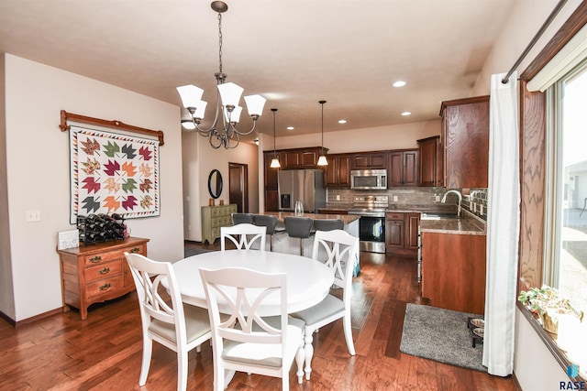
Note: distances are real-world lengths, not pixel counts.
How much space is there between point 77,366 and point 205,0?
2.79 meters

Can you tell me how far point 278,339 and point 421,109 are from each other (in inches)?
175

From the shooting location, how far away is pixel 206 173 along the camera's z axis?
6383 mm

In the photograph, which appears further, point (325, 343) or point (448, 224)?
point (448, 224)

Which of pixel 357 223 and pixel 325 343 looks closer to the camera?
pixel 325 343

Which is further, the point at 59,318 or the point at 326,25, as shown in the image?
the point at 59,318

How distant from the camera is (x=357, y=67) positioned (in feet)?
9.66

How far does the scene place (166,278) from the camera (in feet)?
5.41

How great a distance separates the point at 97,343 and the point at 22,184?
5.68 ft

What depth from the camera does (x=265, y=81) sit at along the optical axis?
3307mm

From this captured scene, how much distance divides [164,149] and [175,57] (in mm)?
1689

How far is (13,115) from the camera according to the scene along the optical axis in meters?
2.61

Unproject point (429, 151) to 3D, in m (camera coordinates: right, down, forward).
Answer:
(2.50, -0.81, 5.02)

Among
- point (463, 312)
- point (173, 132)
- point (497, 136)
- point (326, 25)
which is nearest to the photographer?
point (497, 136)

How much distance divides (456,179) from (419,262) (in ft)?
4.88

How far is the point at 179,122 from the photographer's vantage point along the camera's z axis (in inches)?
167

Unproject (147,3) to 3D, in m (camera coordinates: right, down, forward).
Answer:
(-1.01, -1.33, 1.89)

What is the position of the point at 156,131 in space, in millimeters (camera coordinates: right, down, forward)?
(-1944, -910, 3881)

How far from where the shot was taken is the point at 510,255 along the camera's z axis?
182 centimetres

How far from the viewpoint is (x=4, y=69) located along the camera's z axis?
2566mm

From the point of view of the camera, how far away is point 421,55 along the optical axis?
8.84ft

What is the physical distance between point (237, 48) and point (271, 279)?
218 centimetres

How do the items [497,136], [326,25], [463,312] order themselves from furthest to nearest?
[463,312]
[326,25]
[497,136]
